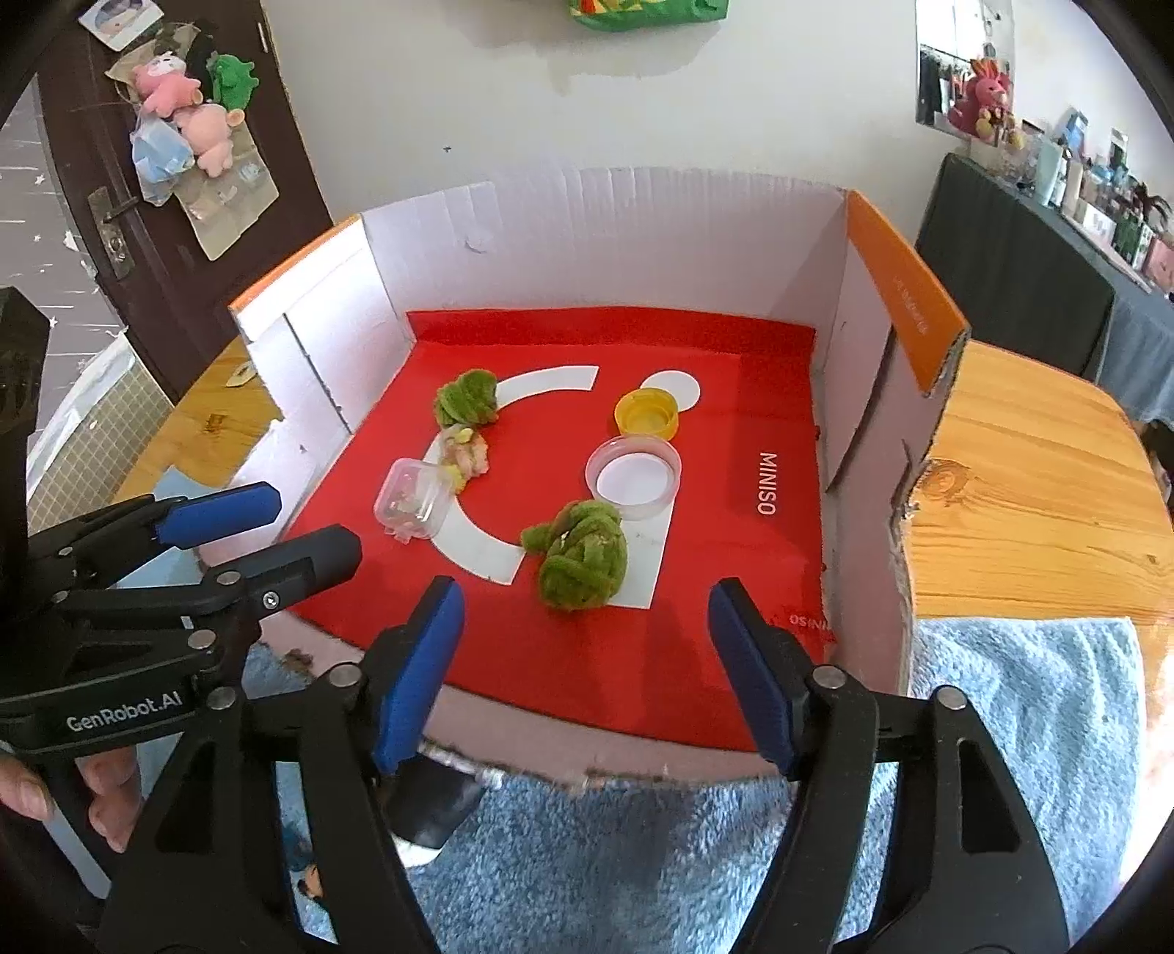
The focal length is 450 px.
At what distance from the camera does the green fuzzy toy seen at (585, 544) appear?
5.9 inches
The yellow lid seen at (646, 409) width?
1.2 inches
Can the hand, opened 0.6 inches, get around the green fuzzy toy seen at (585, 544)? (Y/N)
N
